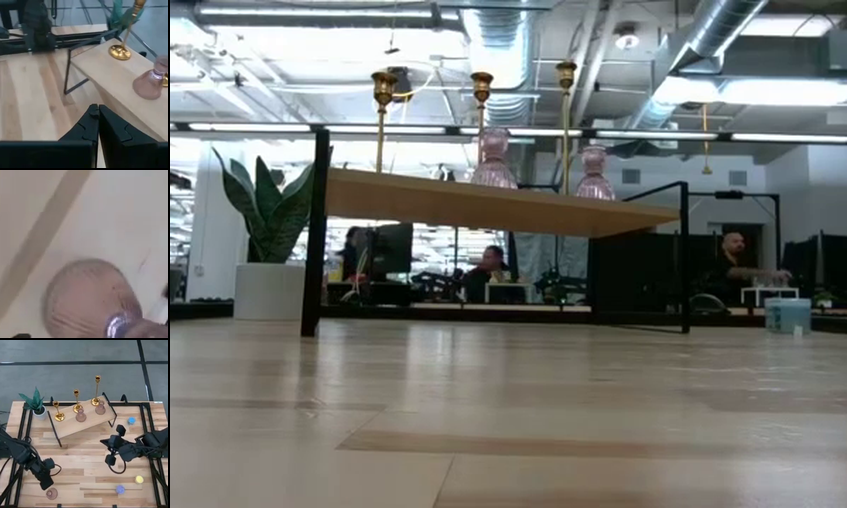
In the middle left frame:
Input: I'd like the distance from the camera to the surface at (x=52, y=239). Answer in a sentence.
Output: The depth is 0.279 m.
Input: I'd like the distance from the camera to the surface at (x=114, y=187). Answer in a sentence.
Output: The depth is 0.295 m.
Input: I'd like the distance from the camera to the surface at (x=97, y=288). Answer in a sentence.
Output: The depth is 0.284 m.
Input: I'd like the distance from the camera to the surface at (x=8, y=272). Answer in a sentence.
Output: The depth is 0.267 m.
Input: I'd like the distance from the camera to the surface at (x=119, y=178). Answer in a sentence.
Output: The depth is 0.295 m.
